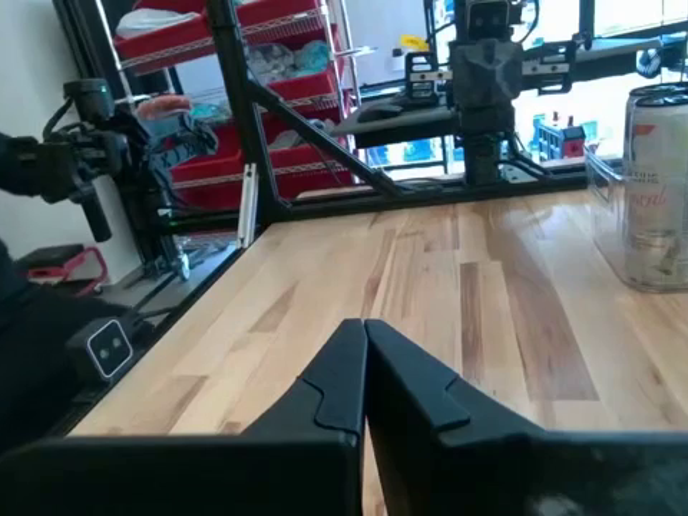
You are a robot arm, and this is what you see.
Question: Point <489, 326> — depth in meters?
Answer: 0.41

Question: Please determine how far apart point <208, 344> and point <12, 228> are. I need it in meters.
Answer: 2.94

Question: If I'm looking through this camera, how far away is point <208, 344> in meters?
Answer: 0.47

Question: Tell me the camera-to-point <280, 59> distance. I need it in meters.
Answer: 2.77

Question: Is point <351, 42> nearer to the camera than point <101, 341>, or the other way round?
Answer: point <101, 341>

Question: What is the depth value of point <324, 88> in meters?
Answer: 2.77

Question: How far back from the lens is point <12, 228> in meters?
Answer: 2.71

